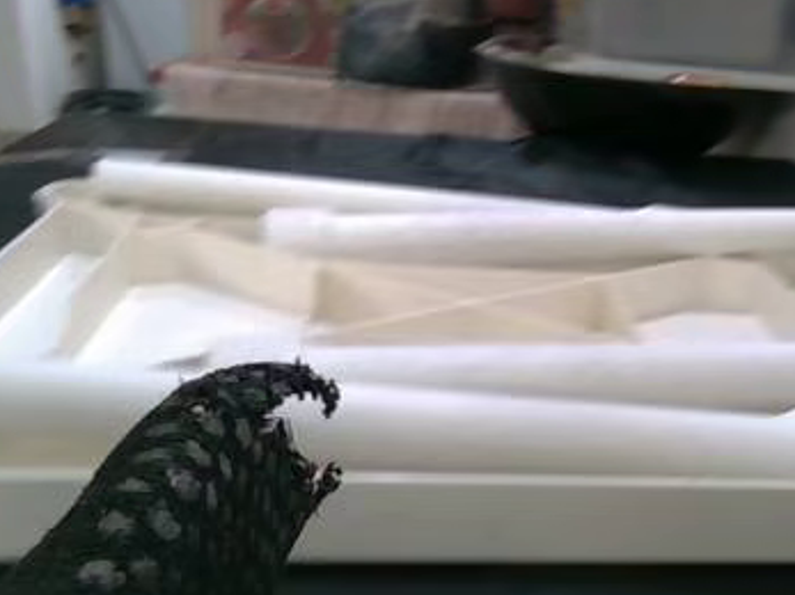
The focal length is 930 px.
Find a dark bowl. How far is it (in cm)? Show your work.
Pixel: (548, 92)
Edges: (493, 79), (730, 133)
Size in the image = √((730 − 493)² + (133 − 79)²) = 243 px
Physical size ≈ 27.8 cm
Distance from the camera = focal length × physical size / size in the image = 930 × 27.8 / 243 = 106.4 cm
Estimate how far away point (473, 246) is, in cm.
54.5
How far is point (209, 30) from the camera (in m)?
1.309
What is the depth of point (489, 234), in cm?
54.9
